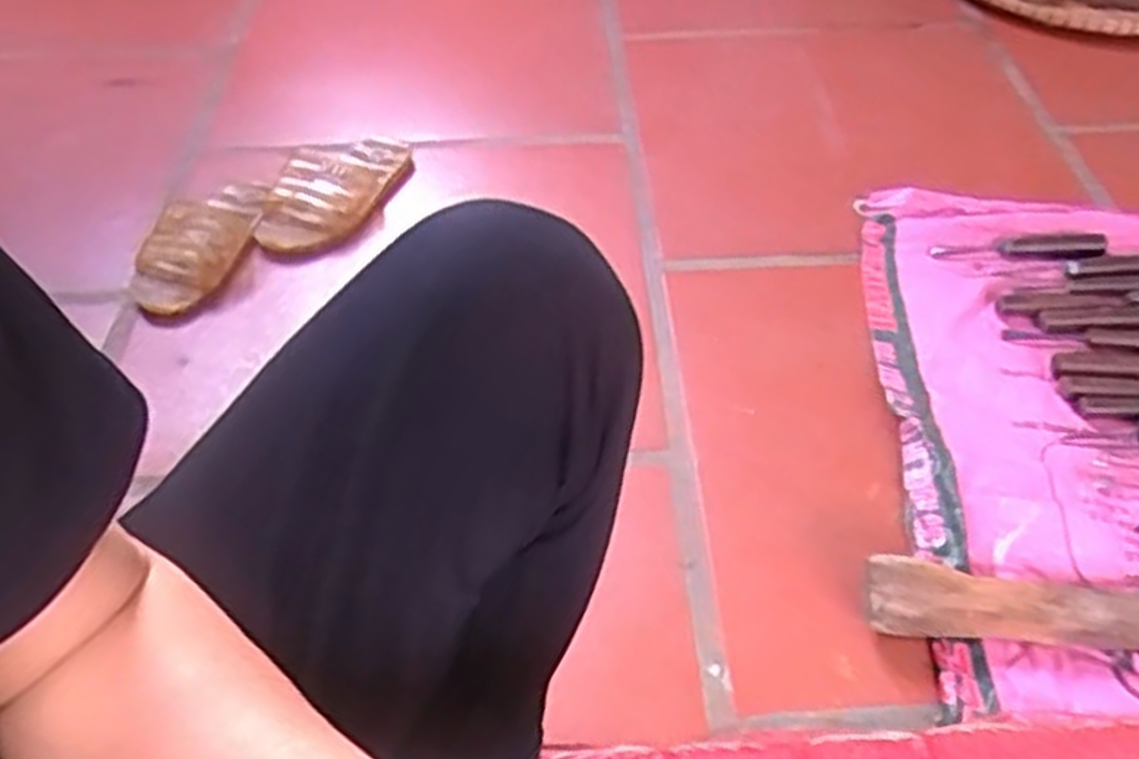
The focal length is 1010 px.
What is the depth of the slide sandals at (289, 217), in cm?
101.3
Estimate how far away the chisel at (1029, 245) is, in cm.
102.8
